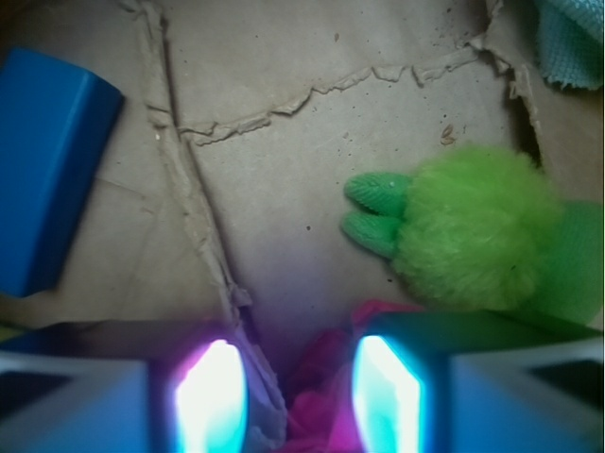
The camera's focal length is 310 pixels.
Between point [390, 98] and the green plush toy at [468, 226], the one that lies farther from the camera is point [390, 98].
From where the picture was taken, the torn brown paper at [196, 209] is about 93 mm away.
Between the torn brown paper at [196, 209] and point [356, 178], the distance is 50 mm.
